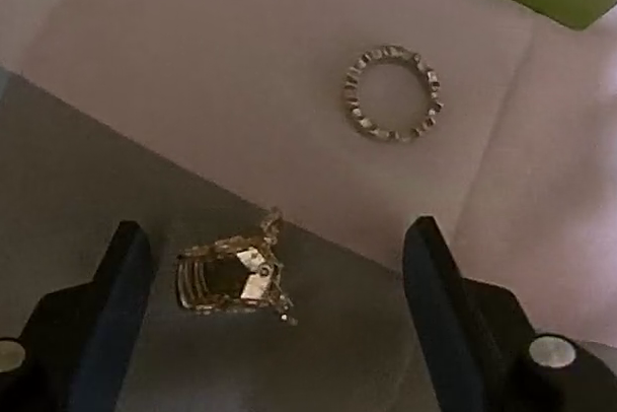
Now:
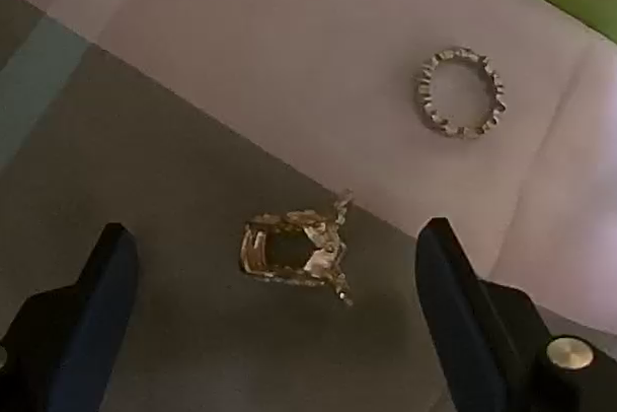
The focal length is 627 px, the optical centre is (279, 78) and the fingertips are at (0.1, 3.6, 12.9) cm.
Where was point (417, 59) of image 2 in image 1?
[343, 62]
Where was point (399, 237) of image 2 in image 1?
[338, 250]
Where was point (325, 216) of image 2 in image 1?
[254, 239]
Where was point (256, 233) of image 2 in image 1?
[189, 265]
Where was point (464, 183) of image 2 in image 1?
[404, 188]
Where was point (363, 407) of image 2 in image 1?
out of view
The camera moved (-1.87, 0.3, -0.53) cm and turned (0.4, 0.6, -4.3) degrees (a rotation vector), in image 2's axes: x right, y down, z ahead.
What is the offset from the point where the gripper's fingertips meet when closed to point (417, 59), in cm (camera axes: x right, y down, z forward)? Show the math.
Same point in image 1: (343, 62)
Lens distortion: small
Without the rotation = (343, 62) rotated by (-0.4, -0.6, 4.3) degrees = (337, 71)
Parallax in x = 337 - 417 = -80 px
Pixels from centre = 337 - 279 = 58 px
Depth = (focal length × move right - pixels from centre × move ahead) / parallax = (627 × (-1.87) - 58 × (-0.53)) / (-80) = (-1172.49 - (-30.74)) / (-80) = -1141.75 / (-80) = 14.3 cm
Right of the camera = (x - centre x) × depth / focal length = (417 - 279) × 14.3 / 627 = 3.1 cm
Down from the camera = (y - centre y) × depth / focal length = (59 - 78) × 14.3 / 627 = -0.4 cm
From the fingertips = (right, down, depth) - fingertips = (3.1, -0.4, 14.3) - (0.1, 3.6, 12.9) = (3.0, -4.0, 1.4) cm
Would the fingertips close on that exact spot? no
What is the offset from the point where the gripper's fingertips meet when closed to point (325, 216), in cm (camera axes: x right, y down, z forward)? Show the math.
Same point in image 1: (254, 239)
Lens distortion: small
Without the rotation = (254, 239) rotated by (-0.4, -0.6, 4.3) degrees = (235, 241)
Parallax in x = 235 - 325 = -90 px
Pixels from centre = 235 - 279 = -44 px
Depth = (focal length × move right - pixels from centre × move ahead) / parallax = (627 × (-1.87) - (-44) × (-0.53)) / (-90) = (-1172.49 - 23.32) / (-90) = -1195.81 / (-90) = 13.3 cm
Right of the camera = (x - centre x) × depth / focal length = (325 - 279) × 13.3 / 627 = 1.0 cm
Down from the camera = (y - centre y) × depth / focal length = (216 - 78) × 13.3 / 627 = 2.9 cm
From the fingertips = (right, down, depth) - fingertips = (1.0, 2.9, 13.3) - (0.1, 3.6, 12.9) = (0.9, -0.7, 0.4) cm
Would the fingertips close on that exact spot? yes
